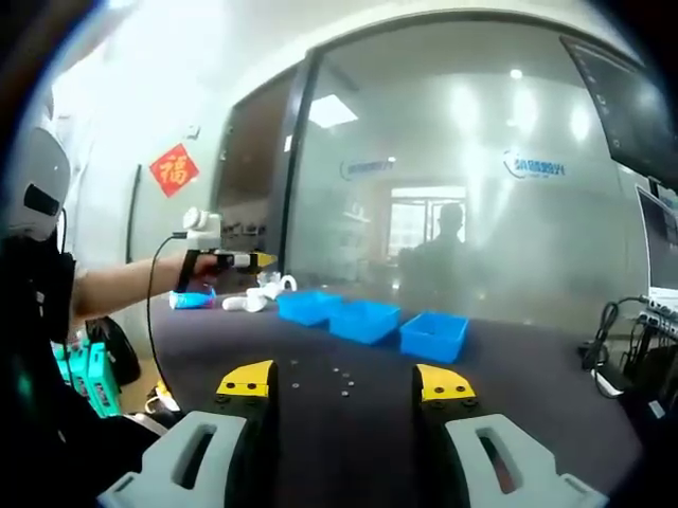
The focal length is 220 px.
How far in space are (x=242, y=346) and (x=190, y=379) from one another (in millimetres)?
145

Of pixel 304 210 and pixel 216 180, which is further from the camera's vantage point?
pixel 216 180

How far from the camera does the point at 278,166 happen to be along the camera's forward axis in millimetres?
1050

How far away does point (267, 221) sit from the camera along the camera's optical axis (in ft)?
3.52

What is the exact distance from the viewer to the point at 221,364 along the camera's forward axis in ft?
0.94

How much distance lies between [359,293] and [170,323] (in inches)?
26.39

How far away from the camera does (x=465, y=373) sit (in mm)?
305

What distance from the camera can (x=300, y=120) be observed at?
3.356 feet

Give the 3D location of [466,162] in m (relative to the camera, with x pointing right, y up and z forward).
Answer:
(0.398, 0.334, 0.636)

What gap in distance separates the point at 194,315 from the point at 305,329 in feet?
1.00

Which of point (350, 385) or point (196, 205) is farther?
point (196, 205)

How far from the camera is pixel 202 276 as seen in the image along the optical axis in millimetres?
332

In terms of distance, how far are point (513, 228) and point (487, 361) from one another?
0.45 meters

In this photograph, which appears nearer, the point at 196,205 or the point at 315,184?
the point at 315,184

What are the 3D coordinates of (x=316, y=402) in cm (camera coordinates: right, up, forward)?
(-4.2, -17.8, 23.7)

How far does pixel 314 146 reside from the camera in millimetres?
992

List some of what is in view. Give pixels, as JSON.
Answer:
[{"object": "table", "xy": [530, 392]}]

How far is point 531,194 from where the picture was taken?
523 mm
